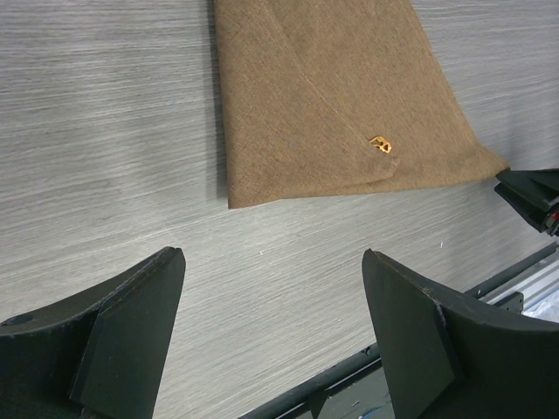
Question: Which would the camera see as farther away: the spot at (435, 295) or the spot at (49, 184)? Answer in a sentence.
Answer: The spot at (49, 184) is more distant.

Question: What distance is the spot at (219, 99) from the camera at? Answer in a sentence.
Answer: I'd say 307 mm.

Question: So how far away from us is the spot at (274, 163) in this picture? Tell me briefly.
Answer: Roughly 318 mm.

Question: How far away from the viewer does the spot at (159, 323) sit? Tell me briefly.
Answer: Somewhere near 116 mm.

Question: Is the camera more than 140 mm away from the spot at (304, 25)? True or false?
Answer: true

Question: distance between the spot at (274, 163) and the spot at (49, 184)? Tell me briefly.
Answer: Estimated: 182 mm.

Question: Report the point-to-point distance between the spot at (159, 323) and the spot at (219, 99). Tell me briefly.
Answer: approx 237 mm

Question: How far is the spot at (527, 168) from the spot at (304, 25)? Tell me briefly.
Answer: ~465 mm

